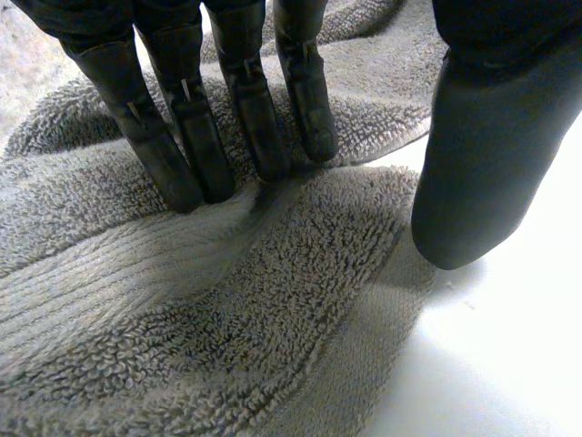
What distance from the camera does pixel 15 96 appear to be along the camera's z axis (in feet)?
1.525

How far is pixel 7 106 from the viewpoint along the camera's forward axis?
461 mm

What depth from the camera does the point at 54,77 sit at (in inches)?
19.36
